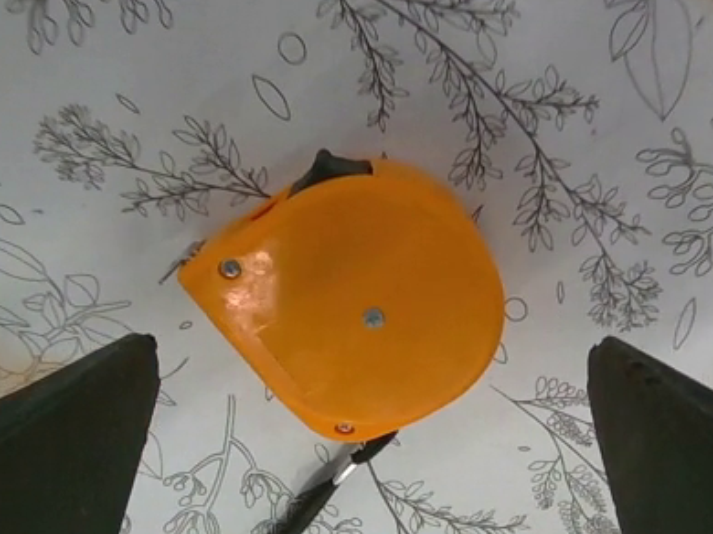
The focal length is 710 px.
Locate the tape measure with one point. column 364, row 280
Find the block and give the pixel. block not found
